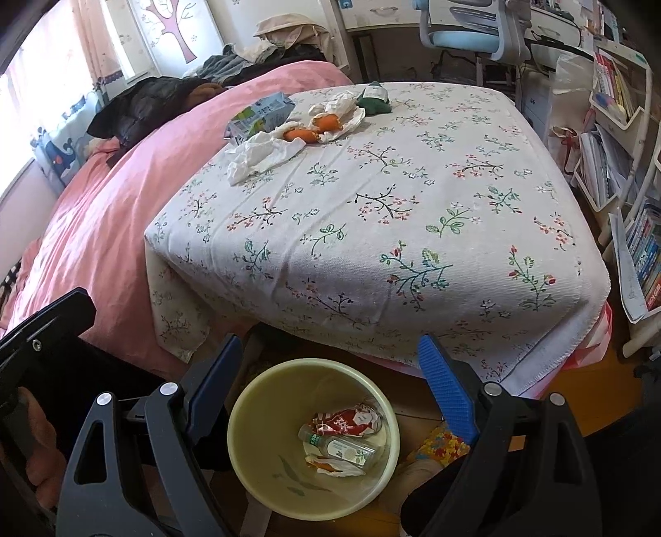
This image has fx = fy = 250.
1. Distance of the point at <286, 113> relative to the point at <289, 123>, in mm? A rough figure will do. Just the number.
62
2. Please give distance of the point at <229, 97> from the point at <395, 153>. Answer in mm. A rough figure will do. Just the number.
491
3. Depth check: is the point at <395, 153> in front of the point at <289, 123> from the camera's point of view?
yes
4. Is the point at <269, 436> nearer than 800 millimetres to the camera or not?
yes
